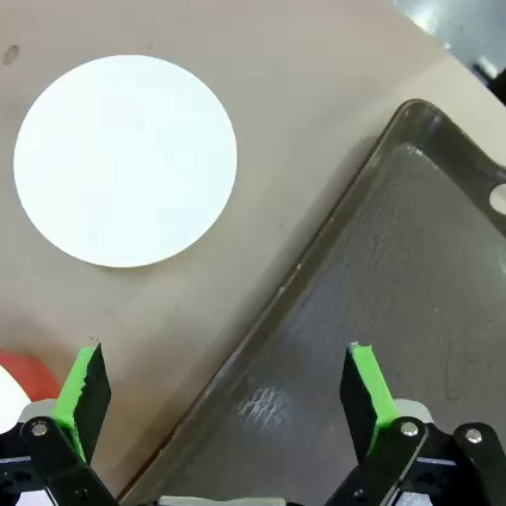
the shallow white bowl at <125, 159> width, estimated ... 11.5 centimetres.
